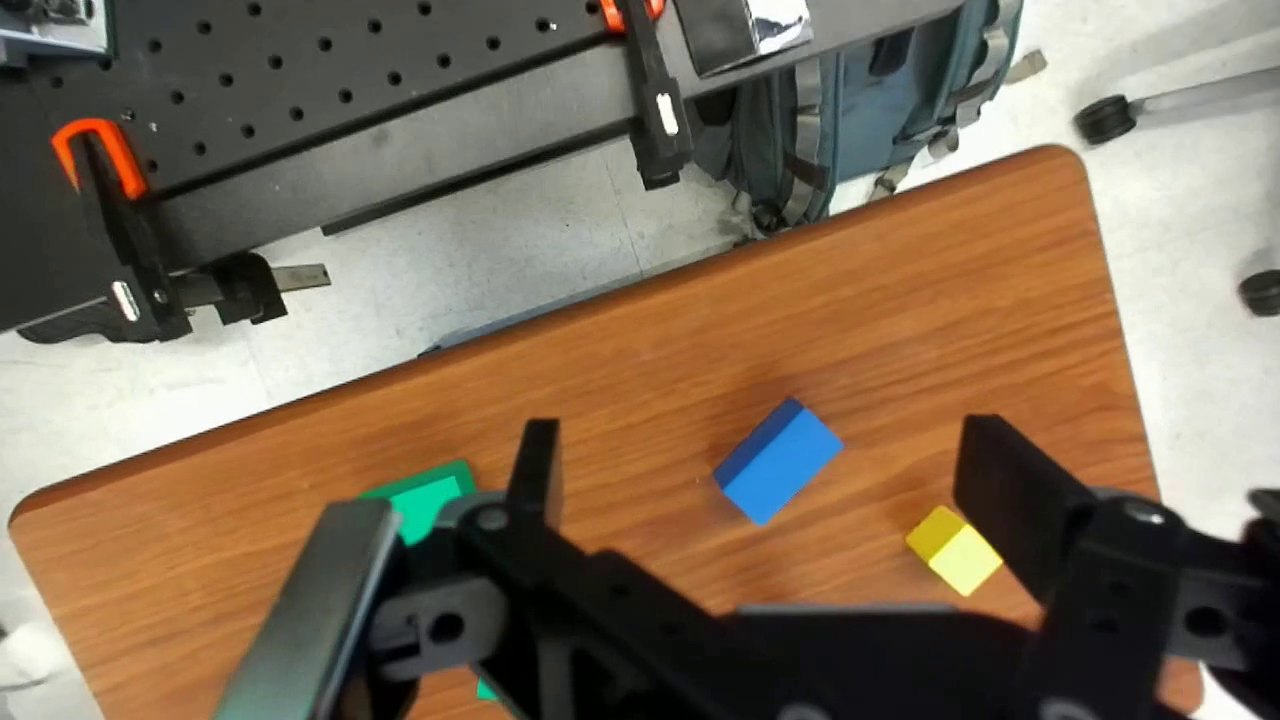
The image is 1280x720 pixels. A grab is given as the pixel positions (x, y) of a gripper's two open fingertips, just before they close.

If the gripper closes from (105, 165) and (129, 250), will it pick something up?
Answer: No

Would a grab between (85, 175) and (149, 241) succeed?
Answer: No

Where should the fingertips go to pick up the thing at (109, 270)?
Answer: [[67, 237], [182, 217]]

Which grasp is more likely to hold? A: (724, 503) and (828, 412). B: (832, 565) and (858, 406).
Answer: A

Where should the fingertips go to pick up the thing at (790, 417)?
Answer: [[738, 424], [810, 488]]

